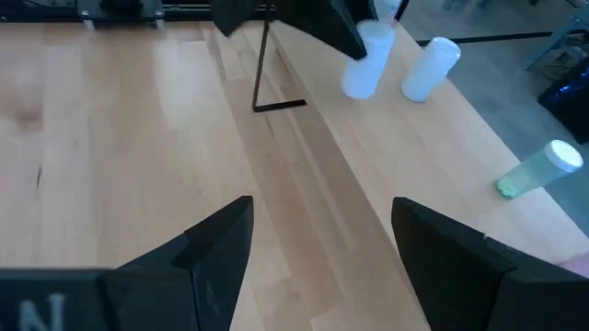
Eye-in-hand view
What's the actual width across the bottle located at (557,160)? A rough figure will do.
roughly 3cm
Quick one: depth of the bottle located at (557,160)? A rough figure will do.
It's 24cm away.
